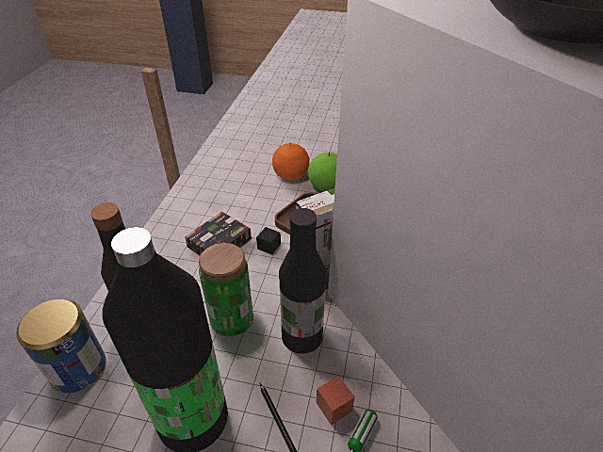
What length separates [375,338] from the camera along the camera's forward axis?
2.056 ft

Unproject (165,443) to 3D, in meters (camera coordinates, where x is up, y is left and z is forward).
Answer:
(-0.259, 0.162, 0.537)

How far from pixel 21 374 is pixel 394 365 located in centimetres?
151.6

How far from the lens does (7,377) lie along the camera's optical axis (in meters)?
1.58

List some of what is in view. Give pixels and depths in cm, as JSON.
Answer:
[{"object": "screwdriver", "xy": [363, 430], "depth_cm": 54.0}, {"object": "bottle", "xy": [302, 286], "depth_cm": 54.2}, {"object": "box", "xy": [218, 234], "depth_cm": 77.9}, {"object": "block", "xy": [334, 399], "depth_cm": 54.8}]

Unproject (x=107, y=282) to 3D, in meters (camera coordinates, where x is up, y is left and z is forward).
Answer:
(-0.070, 0.237, 0.553)

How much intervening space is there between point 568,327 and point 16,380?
1.77 meters

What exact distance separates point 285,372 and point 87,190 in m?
2.10

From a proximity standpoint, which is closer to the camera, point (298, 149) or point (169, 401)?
point (169, 401)

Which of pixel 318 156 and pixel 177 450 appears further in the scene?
pixel 318 156

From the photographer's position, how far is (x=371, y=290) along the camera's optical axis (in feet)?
1.92

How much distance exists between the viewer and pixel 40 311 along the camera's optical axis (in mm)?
555

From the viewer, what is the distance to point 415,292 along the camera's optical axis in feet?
1.65

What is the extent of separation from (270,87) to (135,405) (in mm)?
927

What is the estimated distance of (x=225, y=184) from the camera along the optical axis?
0.93m

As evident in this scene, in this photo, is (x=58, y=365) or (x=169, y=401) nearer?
(x=169, y=401)

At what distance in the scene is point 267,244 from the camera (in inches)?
30.21

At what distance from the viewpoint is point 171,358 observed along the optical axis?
0.41 meters
